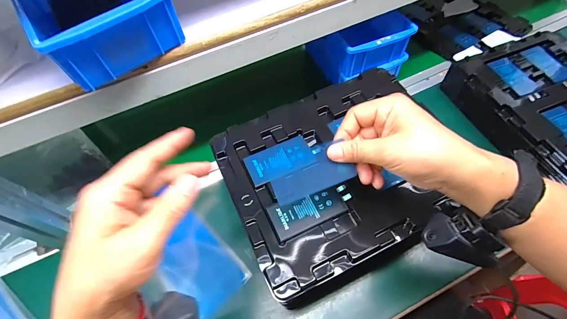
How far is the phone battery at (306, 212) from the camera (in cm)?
32.7
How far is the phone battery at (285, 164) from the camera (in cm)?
36.2
